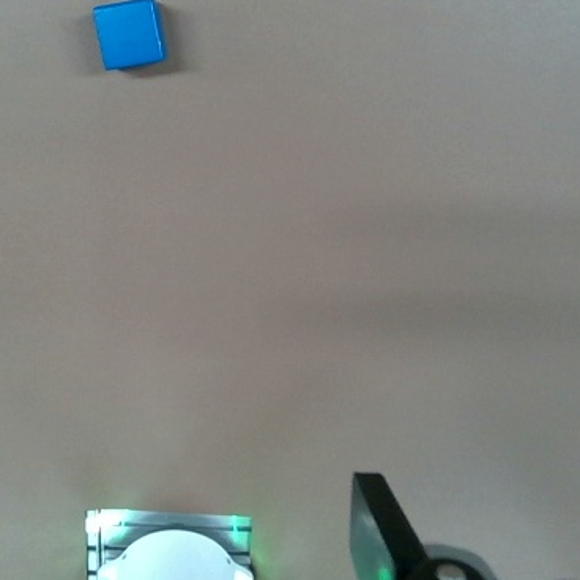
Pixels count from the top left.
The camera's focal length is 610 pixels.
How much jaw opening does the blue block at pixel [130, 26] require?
5.2 cm
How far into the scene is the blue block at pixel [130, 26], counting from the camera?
49.2 cm
